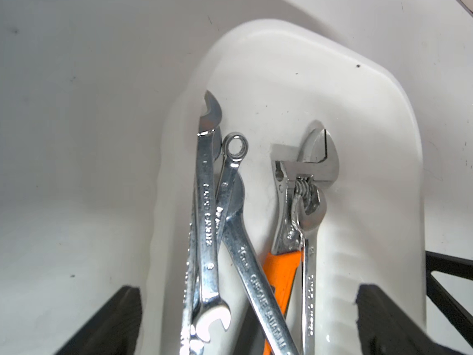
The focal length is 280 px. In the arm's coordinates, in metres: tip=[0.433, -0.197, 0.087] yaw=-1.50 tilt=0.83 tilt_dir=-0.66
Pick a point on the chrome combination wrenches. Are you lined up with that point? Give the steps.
Chrome combination wrenches: pixel (208, 222)
Where the gripper would land if lowered straight down: (180, 253)
Error right in the picture ≈ 0.017 m
Error up in the picture ≈ 0.013 m
Picture right, in the arm's axes = (cos(yaw), sin(yaw)) = (cos(-1.50), sin(-1.50)) = (0.071, -0.997)
Picture up, in the arm's axes = (-sin(yaw), cos(yaw)) = (0.997, 0.071)
Move = error right · picture right + error up · picture up = 0.017 · (0.071, -0.997) + 0.013 · (0.997, 0.071) = (0.014, -0.016) m
Target = tip + move = (0.433, -0.197) + (0.014, -0.016) = (0.447, -0.213) m
Length of the move = √(0.014² + (-0.016)²) = 0.021 m
Lined up (within 0.02 m)? 0.021 ≥ 0.02, so no
